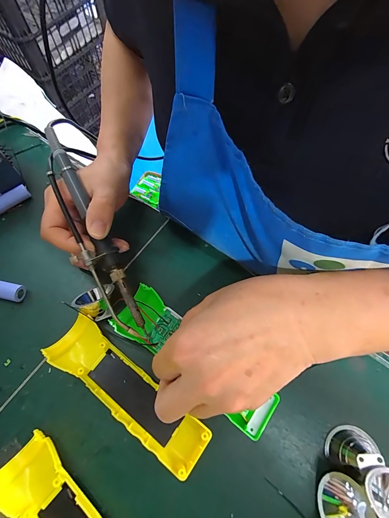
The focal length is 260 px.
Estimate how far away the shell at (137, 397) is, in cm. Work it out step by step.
Edges: (63, 335), (199, 457)
Physical span ≈ 16.6 cm
Span in pixels = √((199 - 63)² + (457 - 335)²) = 183 px
Distance from the camera = focal length · physical span / span in pixels = 260 · 16.6 / 183 = 23.6 cm
